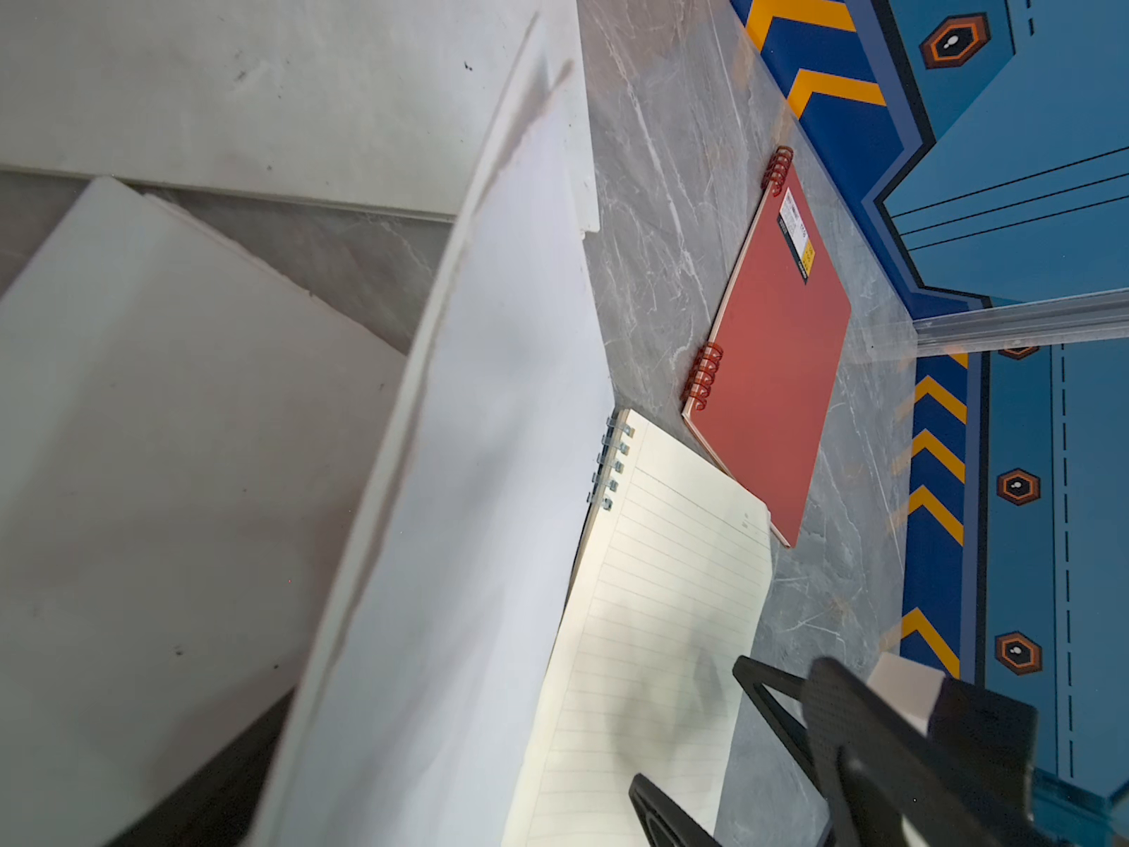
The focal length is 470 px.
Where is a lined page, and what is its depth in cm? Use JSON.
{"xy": [637, 710], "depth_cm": 26.6}
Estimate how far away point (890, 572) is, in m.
0.585
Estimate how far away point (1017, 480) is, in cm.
62.8
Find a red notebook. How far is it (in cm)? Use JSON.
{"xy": [764, 372], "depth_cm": 37.5}
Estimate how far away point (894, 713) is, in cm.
8.0
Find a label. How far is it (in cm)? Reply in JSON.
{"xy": [792, 224], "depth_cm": 41.0}
